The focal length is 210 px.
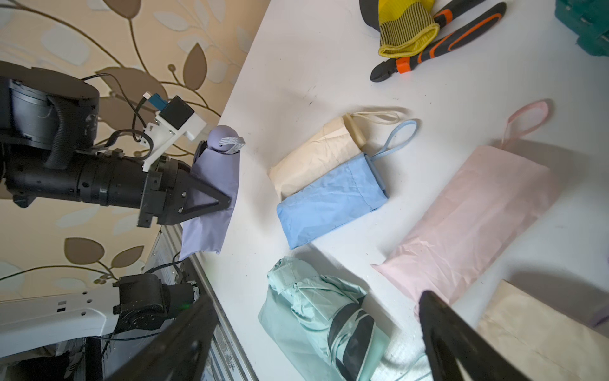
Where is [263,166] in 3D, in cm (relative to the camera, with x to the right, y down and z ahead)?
(-9.7, -4.0, 44.6)

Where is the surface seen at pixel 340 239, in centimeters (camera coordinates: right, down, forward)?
(4.6, 7.2, 31.3)

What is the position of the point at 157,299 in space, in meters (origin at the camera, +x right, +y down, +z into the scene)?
(-0.289, 0.199, 0.404)

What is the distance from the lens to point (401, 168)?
0.921ft

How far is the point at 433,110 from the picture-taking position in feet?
0.891

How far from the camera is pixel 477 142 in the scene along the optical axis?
238 mm

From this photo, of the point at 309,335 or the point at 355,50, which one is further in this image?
the point at 355,50

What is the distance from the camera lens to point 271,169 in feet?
1.188

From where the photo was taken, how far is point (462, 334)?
6.8cm

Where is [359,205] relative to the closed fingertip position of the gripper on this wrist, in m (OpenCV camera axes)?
(0.065, -0.028, 0.183)

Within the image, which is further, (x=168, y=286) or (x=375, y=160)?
(x=168, y=286)

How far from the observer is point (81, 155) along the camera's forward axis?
9.11 inches

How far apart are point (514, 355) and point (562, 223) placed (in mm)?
116

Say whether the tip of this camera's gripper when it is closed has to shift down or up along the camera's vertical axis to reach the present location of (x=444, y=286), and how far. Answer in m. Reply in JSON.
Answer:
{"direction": "down", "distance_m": 0.035}

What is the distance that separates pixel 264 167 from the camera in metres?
0.443

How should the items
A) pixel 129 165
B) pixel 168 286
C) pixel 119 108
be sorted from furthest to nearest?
pixel 119 108, pixel 168 286, pixel 129 165

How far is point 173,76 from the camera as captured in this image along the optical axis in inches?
22.15

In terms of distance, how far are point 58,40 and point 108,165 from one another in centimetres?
41.1

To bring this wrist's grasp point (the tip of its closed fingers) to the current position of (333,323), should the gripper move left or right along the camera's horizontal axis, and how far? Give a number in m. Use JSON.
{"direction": "right", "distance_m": 0.027}

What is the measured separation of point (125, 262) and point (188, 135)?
68.3 centimetres

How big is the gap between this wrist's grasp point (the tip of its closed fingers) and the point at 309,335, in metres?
0.197

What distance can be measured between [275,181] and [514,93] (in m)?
0.314

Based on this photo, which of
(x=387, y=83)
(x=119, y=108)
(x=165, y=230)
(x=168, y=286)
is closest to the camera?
(x=387, y=83)

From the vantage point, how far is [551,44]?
0.217 meters

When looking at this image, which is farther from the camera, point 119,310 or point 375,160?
point 119,310

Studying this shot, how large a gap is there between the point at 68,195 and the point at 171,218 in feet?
0.331

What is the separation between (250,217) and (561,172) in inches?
17.20
